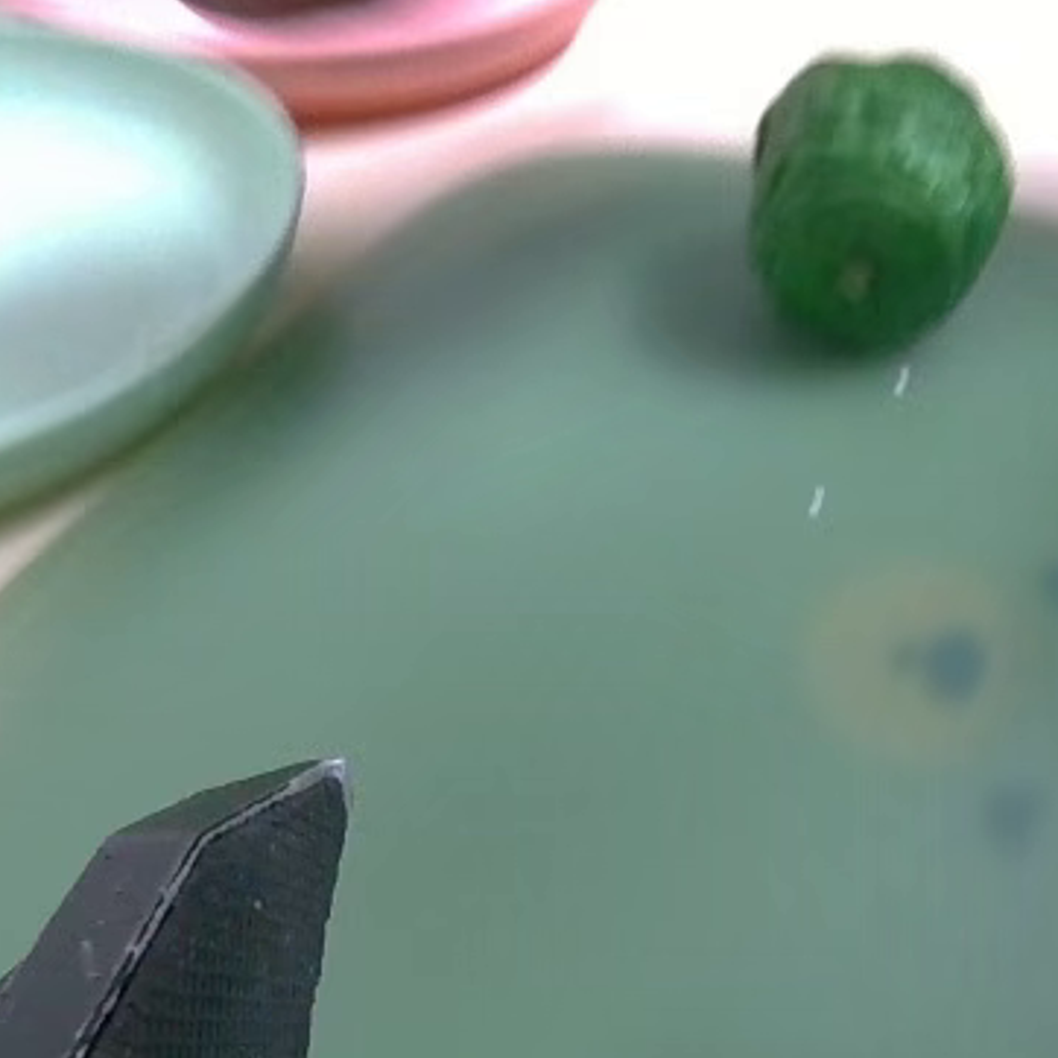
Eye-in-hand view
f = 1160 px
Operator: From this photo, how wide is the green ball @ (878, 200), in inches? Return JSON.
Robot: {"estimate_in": 2.0}
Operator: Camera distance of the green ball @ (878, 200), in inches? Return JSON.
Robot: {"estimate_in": 8.6}
